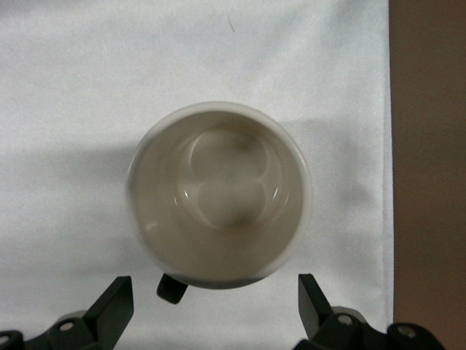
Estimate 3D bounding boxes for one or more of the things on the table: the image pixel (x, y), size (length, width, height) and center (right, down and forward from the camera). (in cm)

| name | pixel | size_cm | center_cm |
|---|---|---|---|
| white ceramic mug | [219, 195] | [11.7, 11.4, 6.5] | [-0.2, 0.7, 18.9] |

